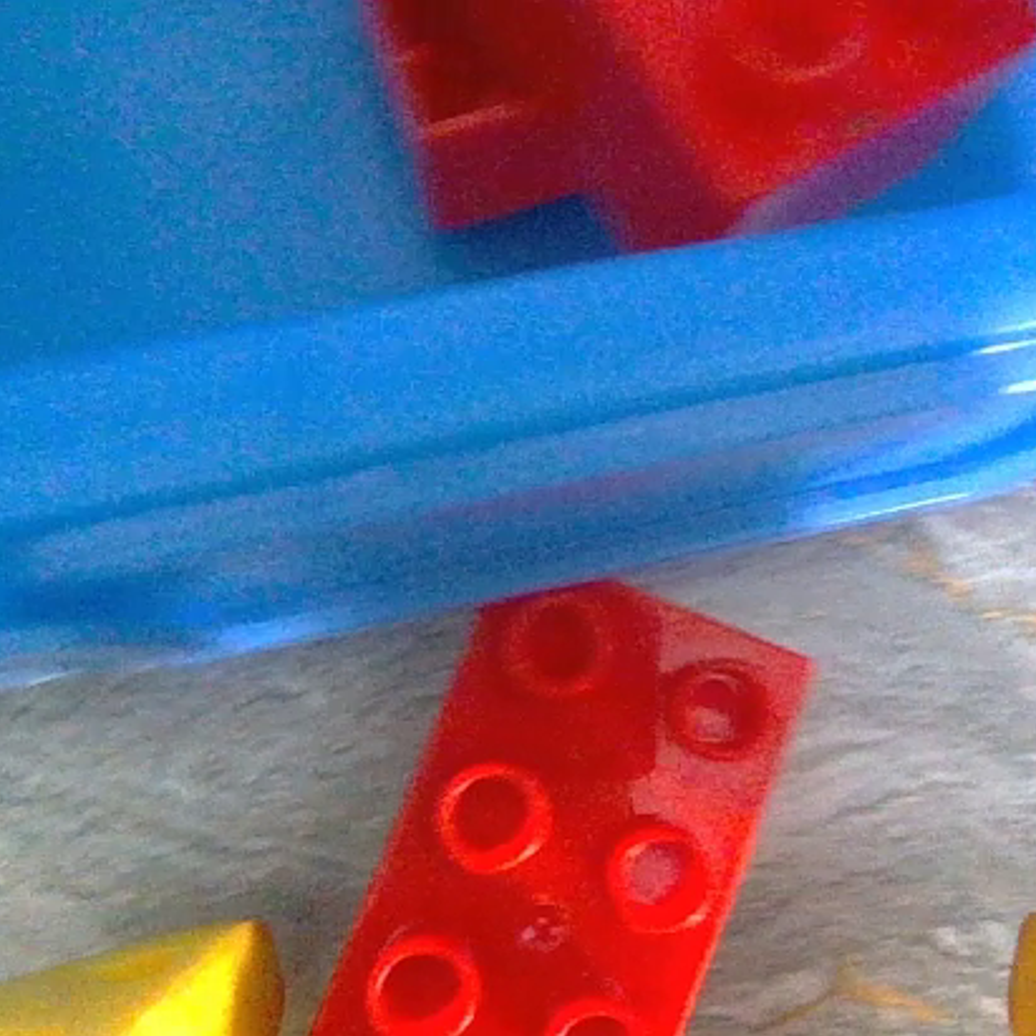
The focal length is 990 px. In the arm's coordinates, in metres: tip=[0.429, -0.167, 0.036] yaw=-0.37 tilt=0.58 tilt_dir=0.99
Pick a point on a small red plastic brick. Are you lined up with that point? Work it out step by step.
Small red plastic brick: pixel (510, 994)
Where the gripper would land: (641, 975)
Offset right in the picture ≈ -0.013 m
Offset up in the picture ≈ 0.000 m
Picture right, in the arm's axes = (cos(yaw), sin(yaw)) = (cos(-0.37), sin(-0.37)) = (0.932, -0.362)
Picture up, in the arm's axes = (-sin(yaw), cos(yaw)) = (0.362, 0.932)
Move = offset right · picture right + offset up · picture up = -0.013 · (0.932, -0.362) + 0.000 · (0.362, 0.932) = (-0.012, 0.005) m
New position = tip + move = (0.429, -0.167) + (-0.012, 0.005) = (0.417, -0.162) m
Distance to move = √((-0.012)² + 0.005²) = 0.013 m
Lined up (within 0.02 m)? 0.013 < 0.02, so yes
